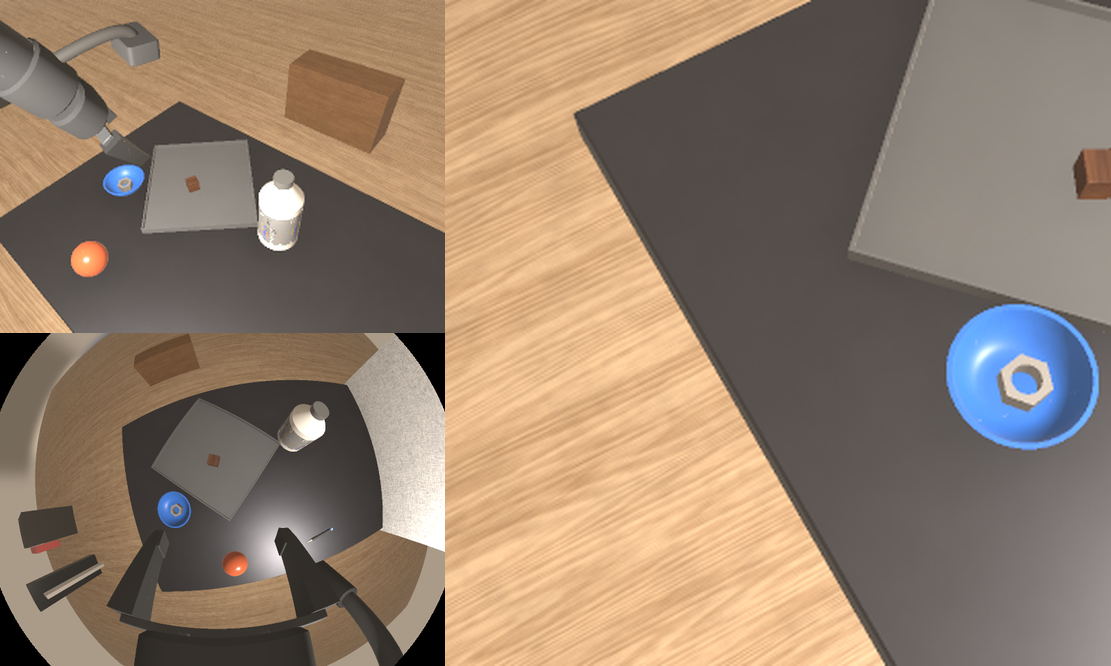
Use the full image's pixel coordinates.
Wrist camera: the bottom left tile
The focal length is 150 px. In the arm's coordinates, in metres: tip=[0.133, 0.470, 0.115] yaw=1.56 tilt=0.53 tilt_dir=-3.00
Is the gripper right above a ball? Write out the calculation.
Ball: at (234, 564)
Spot straight below the gripper: (229, 507)
Error right in the image ≈ 0.011 m
Error up in the image ≈ -0.110 m
Image right, in the arm's axes = (cos(yaw), sin(yaw)) = (cos(1.56), sin(1.56)) = (0.011, 1.000)
Image up, in the arm's axes = (-sin(yaw), cos(yaw)) = (-1.000, 0.011)
Move = error right × image right + error up × image up = 0.011 × (0.011, 1.000) + (-0.110) × (-1.000, 0.011) = (0.110, 0.010) m
Goal = tip + move = (0.133, 0.470) + (0.110, 0.010) = (0.243, 0.480) m
Distance to move = √(0.110² + 0.010²) = 0.110 m
Lined up (within 0.02 m)? 0.110 ≥ 0.02, so no
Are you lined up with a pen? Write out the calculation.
Pen: at (320, 534)
Spot straight below the gripper: (229, 507)
Error right in the image ≈ 0.229 m
Error up in the image ≈ -0.073 m
Image right, in the arm's axes = (cos(yaw), sin(yaw)) = (cos(1.56), sin(1.56)) = (0.011, 1.000)
Image up, in the arm's axes = (-sin(yaw), cos(yaw)) = (-1.000, 0.011)
Move = error right × image right + error up × image up = 0.229 × (0.011, 1.000) + (-0.073) × (-1.000, 0.011) = (0.076, 0.228) m
Goal = tip + move = (0.133, 0.470) + (0.076, 0.228) = (0.209, 0.698) m
Distance to move = √(0.076² + 0.228²) = 0.240 m
Lined up (within 0.02 m)? 0.240 ≥ 0.02, so no
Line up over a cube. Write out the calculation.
Cube: at (213, 459)
Spot straight below the gripper: (229, 507)
Error right in the image ≈ -0.030 m
Error up in the image ≈ 0.101 m
Image right, in the arm's axes = (cos(yaw), sin(yaw)) = (cos(1.56), sin(1.56)) = (0.011, 1.000)
Image up, in the arm's axes = (-sin(yaw), cos(yaw)) = (-1.000, 0.011)
Move = error right × image right + error up × image up = -0.030 × (0.011, 1.000) + 0.101 × (-1.000, 0.011) = (-0.101, -0.029) m
Goal = tip + move = (0.133, 0.470) + (-0.101, -0.029) = (0.032, 0.441) m
Distance to move = √((-0.101)² + (-0.029)²) = 0.105 m
Lined up before moving (within 0.02 m)? 0.105 ≥ 0.02, so no
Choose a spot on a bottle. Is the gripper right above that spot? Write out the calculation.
Bottle: at (303, 426)
Spot straight below the gripper: (229, 507)
Error right in the image ≈ 0.130 m
Error up in the image ≈ 0.143 m
Image right, in the arm's axes = (cos(yaw), sin(yaw)) = (cos(1.56), sin(1.56)) = (0.011, 1.000)
Image up, in the arm's axes = (-sin(yaw), cos(yaw)) = (-1.000, 0.011)
Move = error right × image right + error up × image up = 0.130 × (0.011, 1.000) + 0.143 × (-1.000, 0.011) = (-0.142, 0.132) m
Goal = tip + move = (0.133, 0.470) + (-0.142, 0.132) = (-0.009, 0.602) m
Distance to move = √((-0.142)² + 0.132²) = 0.194 m
Lined up (within 0.02 m)? 0.194 ≥ 0.02, so no
